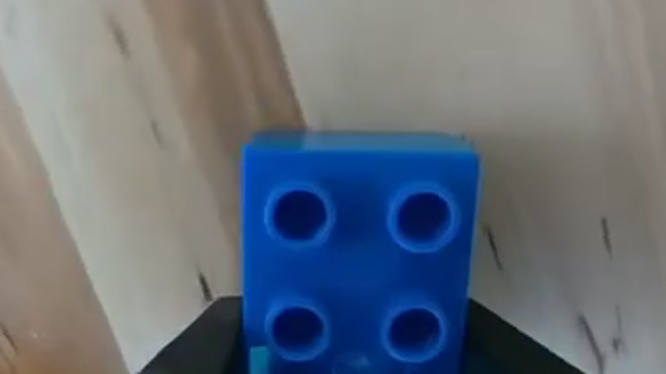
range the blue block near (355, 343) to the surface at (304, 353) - 7 millimetres.
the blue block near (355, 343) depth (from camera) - 84 millimetres.
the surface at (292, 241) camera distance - 79 millimetres.
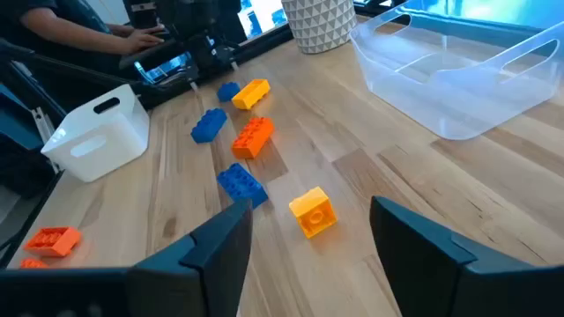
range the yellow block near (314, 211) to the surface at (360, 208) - 49 millimetres.
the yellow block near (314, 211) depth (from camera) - 243 millimetres.
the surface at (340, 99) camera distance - 421 millimetres.
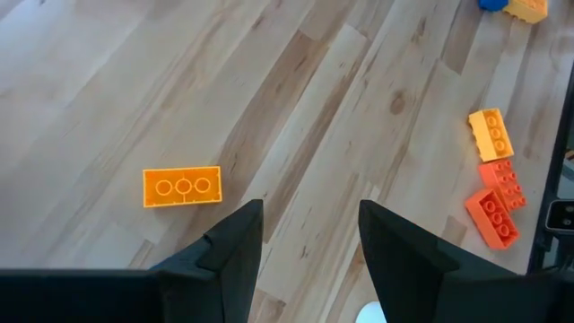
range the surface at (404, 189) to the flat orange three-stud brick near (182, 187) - 240 millimetres.
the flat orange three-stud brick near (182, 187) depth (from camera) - 250 millimetres.
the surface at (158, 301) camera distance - 35 millimetres.
